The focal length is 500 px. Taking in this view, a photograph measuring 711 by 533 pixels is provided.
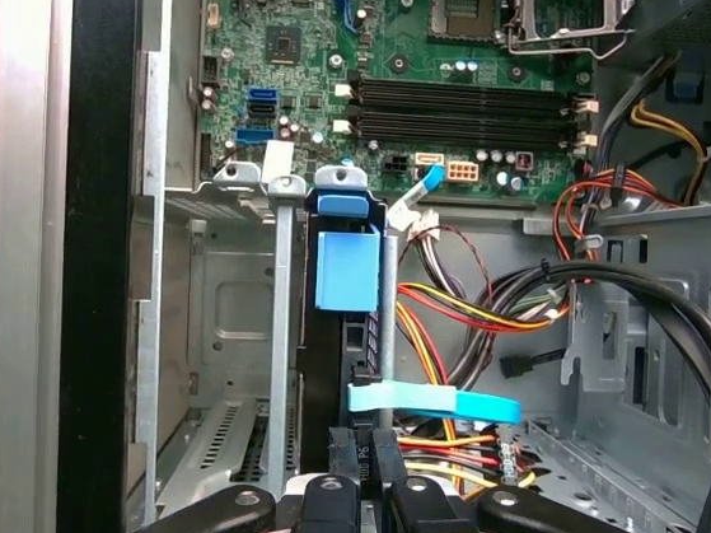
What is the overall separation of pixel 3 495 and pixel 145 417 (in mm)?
246

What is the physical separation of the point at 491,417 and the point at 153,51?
6.26 inches

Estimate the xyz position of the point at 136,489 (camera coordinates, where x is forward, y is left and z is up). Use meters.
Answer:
(0.152, 0.067, -0.069)

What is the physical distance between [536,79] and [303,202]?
0.223m

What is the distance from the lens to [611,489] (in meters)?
0.239

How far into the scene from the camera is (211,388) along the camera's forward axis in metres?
0.316

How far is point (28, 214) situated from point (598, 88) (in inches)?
14.91

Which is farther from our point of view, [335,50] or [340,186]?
[335,50]

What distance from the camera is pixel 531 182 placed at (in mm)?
322

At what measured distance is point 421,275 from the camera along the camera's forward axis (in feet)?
1.080

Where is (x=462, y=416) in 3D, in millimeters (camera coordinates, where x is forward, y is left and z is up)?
(165, -35, -49)

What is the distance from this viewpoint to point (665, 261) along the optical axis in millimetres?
257

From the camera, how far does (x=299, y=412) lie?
0.173 meters

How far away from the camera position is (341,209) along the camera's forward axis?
164mm

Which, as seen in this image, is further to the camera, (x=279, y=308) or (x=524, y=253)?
(x=524, y=253)

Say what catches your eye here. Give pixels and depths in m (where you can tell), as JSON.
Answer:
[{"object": "light-blue flat cable", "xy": [438, 400]}, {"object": "green circuit board", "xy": [439, 61], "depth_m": 0.313}, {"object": "disk", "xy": [344, 330], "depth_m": 0.174}]

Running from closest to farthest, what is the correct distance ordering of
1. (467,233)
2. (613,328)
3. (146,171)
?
(146,171)
(613,328)
(467,233)

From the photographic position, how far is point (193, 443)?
9.26 inches
